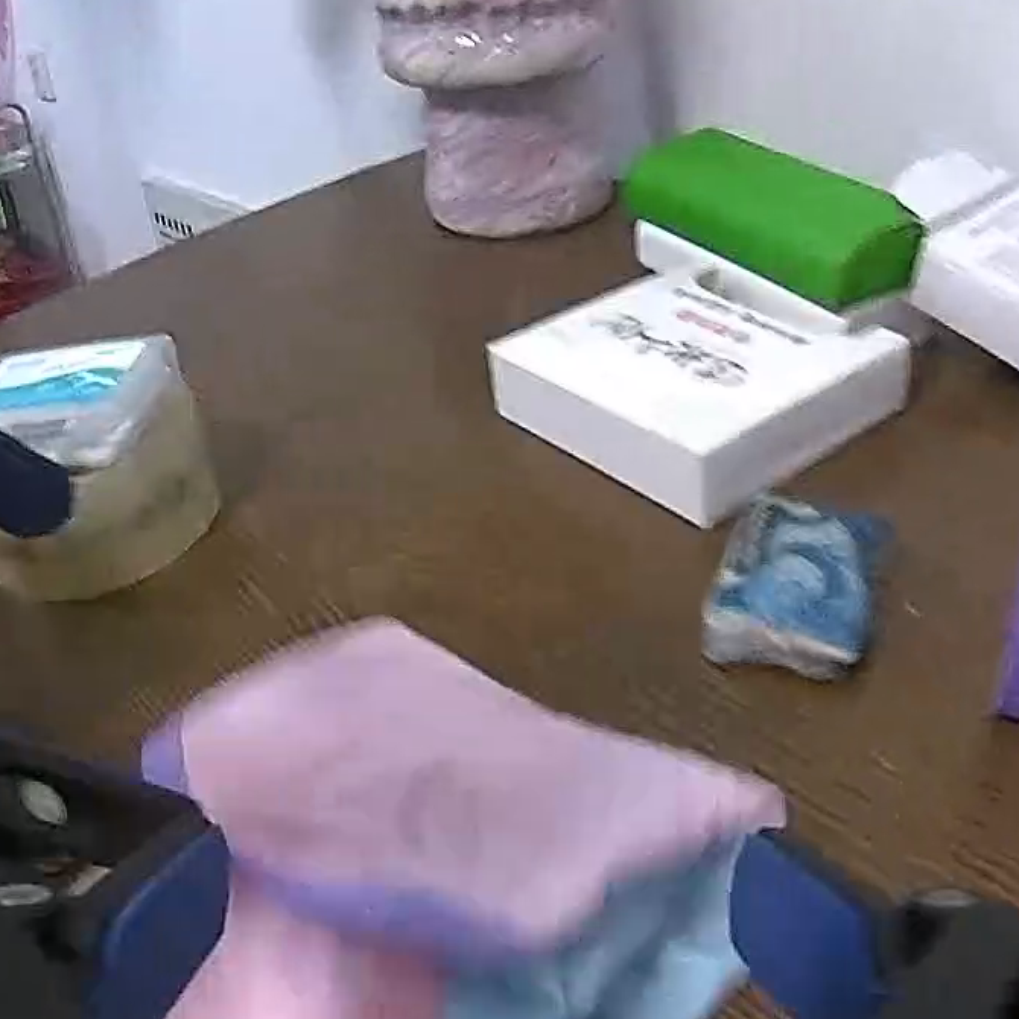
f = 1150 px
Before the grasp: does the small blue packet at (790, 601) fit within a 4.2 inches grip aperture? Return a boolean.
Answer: true
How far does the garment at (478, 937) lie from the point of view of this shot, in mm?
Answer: roughly 201 millimeters
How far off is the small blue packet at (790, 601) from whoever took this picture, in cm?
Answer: roughly 31.3 centimeters
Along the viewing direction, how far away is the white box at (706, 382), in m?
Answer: roughly 0.388 meters
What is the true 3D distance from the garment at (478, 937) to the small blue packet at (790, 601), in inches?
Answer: roughly 6.0 inches
